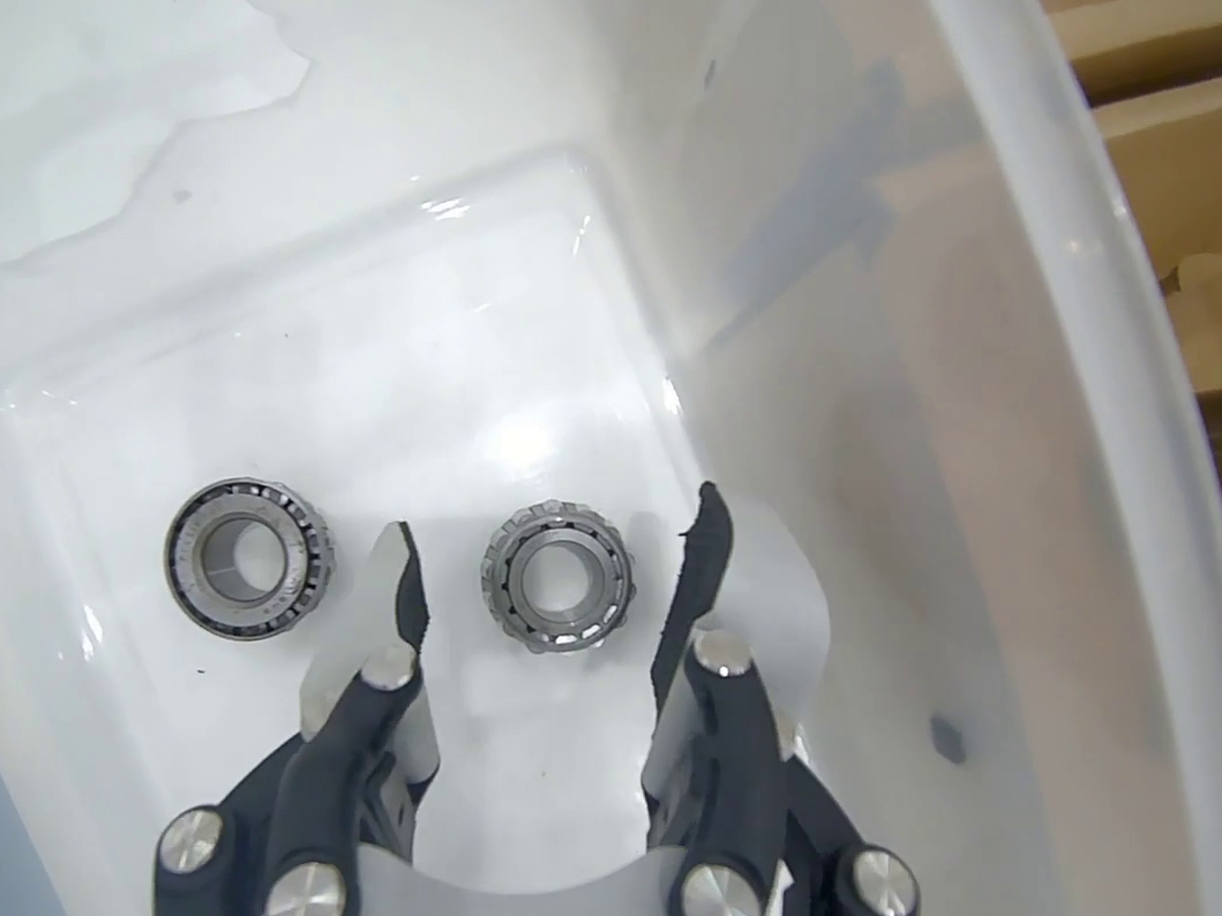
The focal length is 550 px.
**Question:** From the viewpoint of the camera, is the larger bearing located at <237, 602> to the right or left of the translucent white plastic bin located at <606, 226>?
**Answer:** Left

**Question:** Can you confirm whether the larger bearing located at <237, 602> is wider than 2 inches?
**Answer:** No

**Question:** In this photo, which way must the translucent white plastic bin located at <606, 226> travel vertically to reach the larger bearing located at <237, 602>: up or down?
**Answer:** Down

